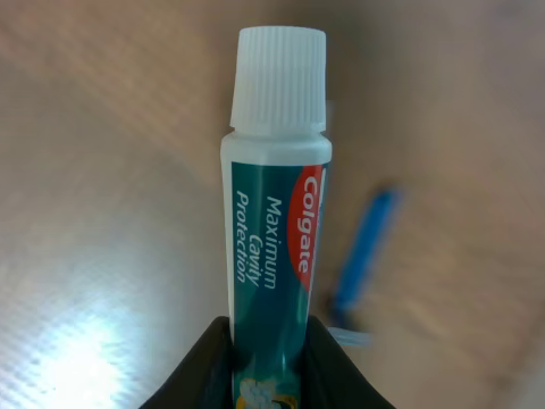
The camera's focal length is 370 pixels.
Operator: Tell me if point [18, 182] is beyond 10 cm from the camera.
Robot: yes
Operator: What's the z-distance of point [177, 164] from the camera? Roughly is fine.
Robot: ~24 cm
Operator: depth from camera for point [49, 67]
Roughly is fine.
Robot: ~22 cm
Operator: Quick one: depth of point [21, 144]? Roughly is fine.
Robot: ~22 cm
